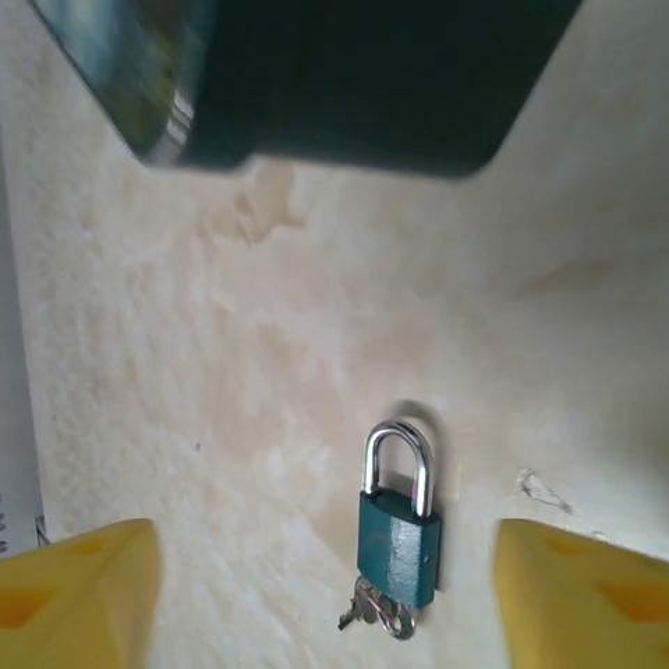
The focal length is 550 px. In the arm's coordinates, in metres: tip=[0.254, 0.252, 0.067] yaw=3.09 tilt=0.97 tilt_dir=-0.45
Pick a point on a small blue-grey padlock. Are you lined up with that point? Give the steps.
Small blue-grey padlock: at (400, 535)
Where the gripper would land if it went straight down: (515, 475)
Gap right in the image ≈ -0.027 m
Gap up in the image ≈ -0.022 m
Image right, in the arm's axes = (cos(yaw), sin(yaw)) = (cos(3.09), sin(3.09)) = (-0.999, 0.052)
Image up, in the arm's axes = (-sin(yaw), cos(yaw)) = (-0.052, -0.999)
Move = gap right × image right + gap up × image up = -0.027 × (-0.999, 0.052) + (-0.022) × (-0.052, -0.999) = (0.028, 0.021) m
New position = tip + move = (0.254, 0.252) + (0.028, 0.021) = (0.282, 0.273) m
Length of the move = √(0.028² + 0.021²) = 0.035 m
Lined up (within 0.02 m)? 0.035 ≥ 0.02, so no
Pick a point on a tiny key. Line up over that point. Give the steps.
Tiny key: at (379, 613)
Where the gripper would land if it went straight down: (515, 475)
Gap right in the image ≈ -0.039 m
Gap up in the image ≈ -0.053 m
Image right, in the arm's axes = (cos(yaw), sin(yaw)) = (cos(3.09), sin(3.09)) = (-0.999, 0.052)
Image up, in the arm's axes = (-sin(yaw), cos(yaw)) = (-0.052, -0.999)
Move = gap right × image right + gap up × image up = -0.039 × (-0.999, 0.052) + (-0.053) × (-0.052, -0.999) = (0.042, 0.051) m
New position = tip + move = (0.254, 0.252) + (0.042, 0.051) = (0.296, 0.303) m
Length of the move = √(0.042² + 0.051²) = 0.066 m
Lined up before the move (within 0.02 m)? 0.066 ≥ 0.02, so no
